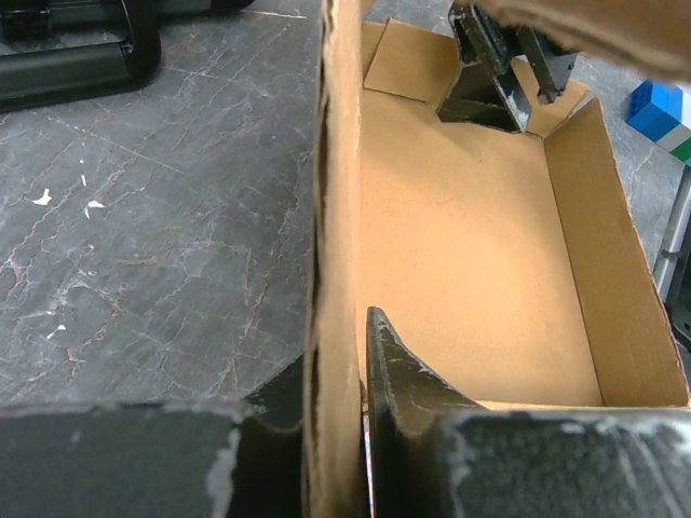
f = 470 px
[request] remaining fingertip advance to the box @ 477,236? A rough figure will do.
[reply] Approximately 15 cm.
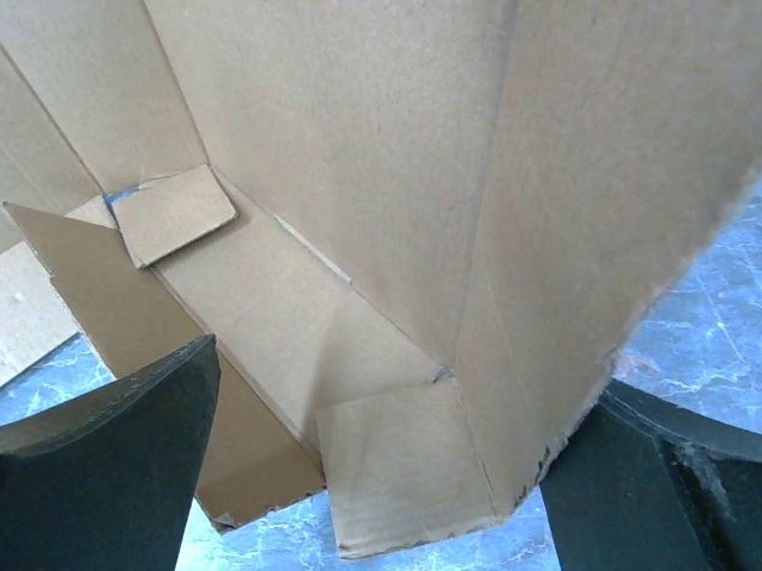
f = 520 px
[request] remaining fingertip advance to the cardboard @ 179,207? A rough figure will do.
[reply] Approximately 11 cm.
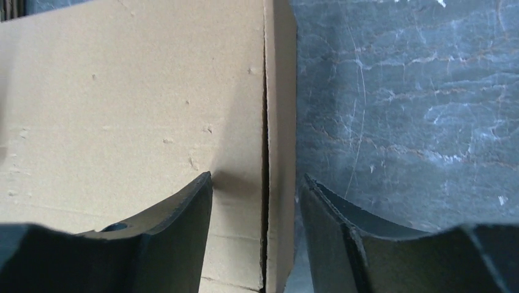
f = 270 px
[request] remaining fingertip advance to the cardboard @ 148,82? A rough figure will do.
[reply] Approximately 6 cm.
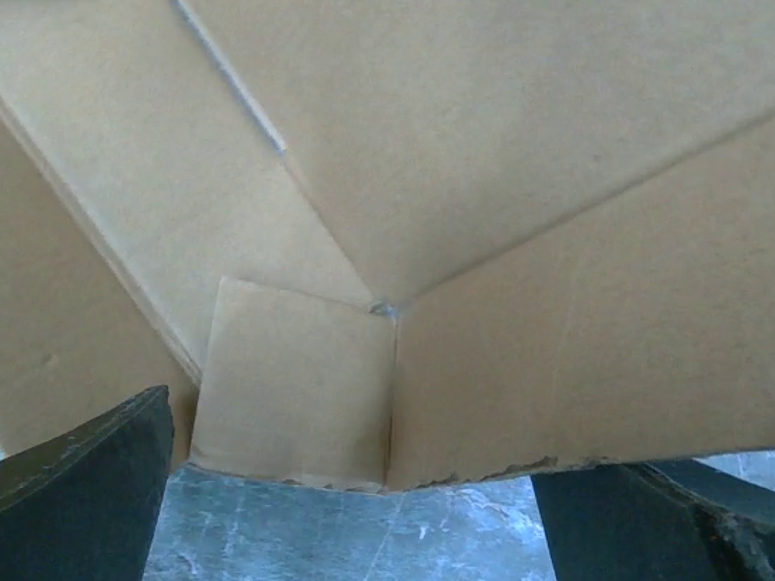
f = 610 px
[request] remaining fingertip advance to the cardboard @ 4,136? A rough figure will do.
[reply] Approximately 6 cm.
